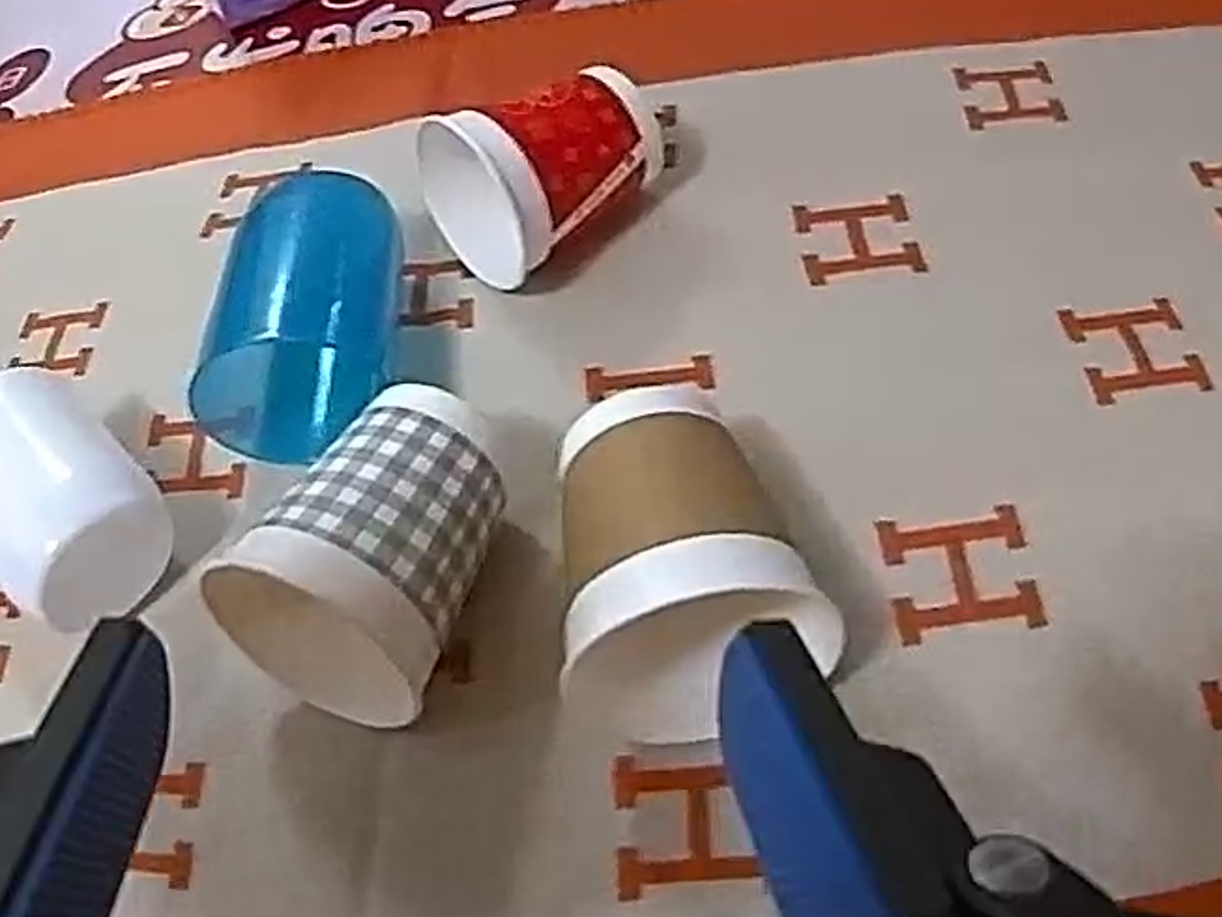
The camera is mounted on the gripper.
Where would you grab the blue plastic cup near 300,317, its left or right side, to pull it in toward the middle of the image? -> right
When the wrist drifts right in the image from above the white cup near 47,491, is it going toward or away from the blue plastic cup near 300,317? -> toward
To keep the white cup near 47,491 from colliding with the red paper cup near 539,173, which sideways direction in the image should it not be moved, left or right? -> right
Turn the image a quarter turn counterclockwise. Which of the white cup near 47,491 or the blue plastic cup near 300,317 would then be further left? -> the blue plastic cup
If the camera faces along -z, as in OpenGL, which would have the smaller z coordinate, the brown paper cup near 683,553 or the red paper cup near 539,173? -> the red paper cup
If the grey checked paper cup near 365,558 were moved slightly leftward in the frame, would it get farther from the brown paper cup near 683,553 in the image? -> yes
